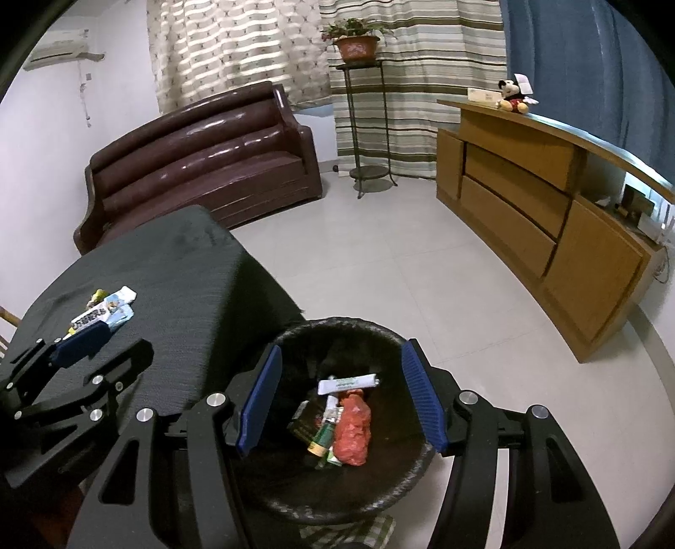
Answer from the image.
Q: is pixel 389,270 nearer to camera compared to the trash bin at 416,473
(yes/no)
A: no
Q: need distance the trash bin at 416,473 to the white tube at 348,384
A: Straight line: 17.2 cm.
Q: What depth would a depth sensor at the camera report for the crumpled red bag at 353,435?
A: The camera is 27.3 cm from the crumpled red bag at 353,435.
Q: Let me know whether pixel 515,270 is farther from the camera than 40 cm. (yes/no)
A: yes
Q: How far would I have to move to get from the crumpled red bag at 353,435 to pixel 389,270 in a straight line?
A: They're about 91.0 cm apart.
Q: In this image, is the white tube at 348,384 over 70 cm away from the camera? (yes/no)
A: no
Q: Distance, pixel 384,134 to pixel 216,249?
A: Close to 179.1 cm.
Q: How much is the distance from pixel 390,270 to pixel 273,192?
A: Roughly 97.3 cm.
